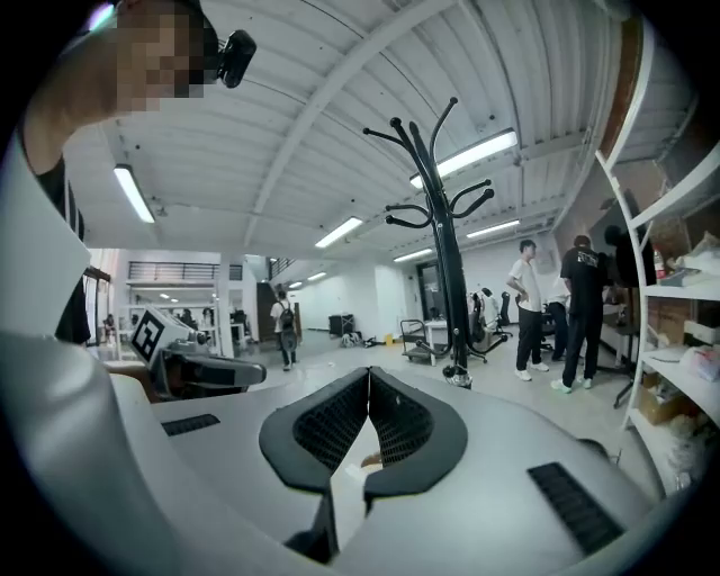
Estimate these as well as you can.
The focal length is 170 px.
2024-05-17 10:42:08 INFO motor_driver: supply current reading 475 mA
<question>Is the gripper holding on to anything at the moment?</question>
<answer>Nothing that can be clearly seen.</answer>
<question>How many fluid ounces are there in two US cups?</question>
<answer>There are 16 US fluid ounces in two US cups.</answer>
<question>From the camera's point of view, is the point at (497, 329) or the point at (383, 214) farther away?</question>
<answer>The point at (497, 329)</answer>
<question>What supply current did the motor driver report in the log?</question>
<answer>The motor driver reported a supply current of 475 mA.</answer>
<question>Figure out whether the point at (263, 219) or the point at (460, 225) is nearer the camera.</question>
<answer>The point at (263, 219)</answer>
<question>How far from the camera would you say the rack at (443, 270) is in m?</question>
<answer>0.38 m</answer>
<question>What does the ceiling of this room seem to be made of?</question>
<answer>It seems to be made of ribbed metal sheets painted white.</answer>
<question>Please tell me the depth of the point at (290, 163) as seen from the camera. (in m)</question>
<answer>1.64 m</answer>
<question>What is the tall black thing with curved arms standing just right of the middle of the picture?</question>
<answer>It looks like a black coat stand with curved hooks.</answer>
